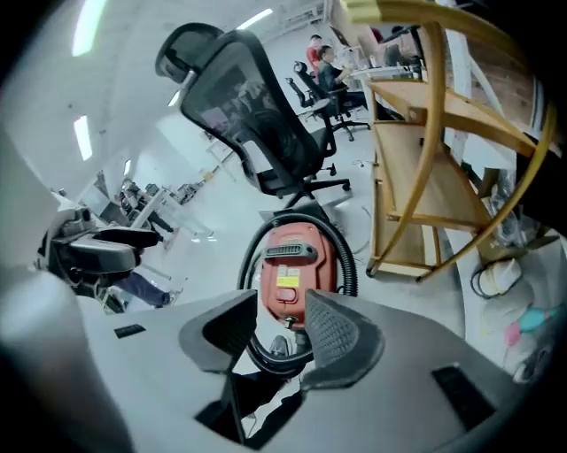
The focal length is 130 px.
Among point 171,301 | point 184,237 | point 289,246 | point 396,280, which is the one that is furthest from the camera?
point 184,237

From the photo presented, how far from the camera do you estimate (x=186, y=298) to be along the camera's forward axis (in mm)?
1100

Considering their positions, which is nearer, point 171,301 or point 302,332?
point 302,332

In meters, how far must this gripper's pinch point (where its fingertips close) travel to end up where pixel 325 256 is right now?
0.246

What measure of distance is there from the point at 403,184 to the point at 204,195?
3.466 metres

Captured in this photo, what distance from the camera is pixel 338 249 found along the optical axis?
33.1cm

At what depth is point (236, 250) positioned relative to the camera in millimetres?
1175

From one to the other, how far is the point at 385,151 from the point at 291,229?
1.515ft

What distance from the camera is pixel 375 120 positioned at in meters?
0.513

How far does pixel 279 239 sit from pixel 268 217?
20.7cm

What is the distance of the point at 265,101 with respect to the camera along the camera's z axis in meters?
0.381

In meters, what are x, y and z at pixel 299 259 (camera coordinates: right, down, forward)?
(0.046, 0.089, 0.333)

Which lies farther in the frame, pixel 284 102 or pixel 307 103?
pixel 307 103

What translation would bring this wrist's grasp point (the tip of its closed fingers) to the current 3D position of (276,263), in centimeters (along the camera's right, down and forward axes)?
(-0.7, 5.3, 25.5)

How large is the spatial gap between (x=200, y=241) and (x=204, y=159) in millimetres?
3510

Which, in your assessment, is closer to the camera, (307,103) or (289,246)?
(289,246)

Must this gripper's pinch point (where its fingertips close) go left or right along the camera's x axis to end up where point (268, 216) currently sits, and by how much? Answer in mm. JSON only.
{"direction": "left", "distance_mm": 49}

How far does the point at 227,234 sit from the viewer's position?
141.7 centimetres

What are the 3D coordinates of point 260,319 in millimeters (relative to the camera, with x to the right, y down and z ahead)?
(-124, 565, 696)

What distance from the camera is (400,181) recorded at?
0.298 meters

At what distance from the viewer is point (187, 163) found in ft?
10.972

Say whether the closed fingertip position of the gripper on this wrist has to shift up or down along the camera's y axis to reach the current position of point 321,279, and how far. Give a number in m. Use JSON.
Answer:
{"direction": "down", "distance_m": 0.075}

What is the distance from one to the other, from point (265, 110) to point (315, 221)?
1.495 ft

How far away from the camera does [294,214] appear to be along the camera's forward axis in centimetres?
44.1

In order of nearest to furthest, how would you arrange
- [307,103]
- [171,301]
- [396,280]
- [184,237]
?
[396,280]
[171,301]
[184,237]
[307,103]

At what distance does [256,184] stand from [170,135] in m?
4.356

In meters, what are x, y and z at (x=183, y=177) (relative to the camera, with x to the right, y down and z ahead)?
(-3.214, -1.563, 3.710)
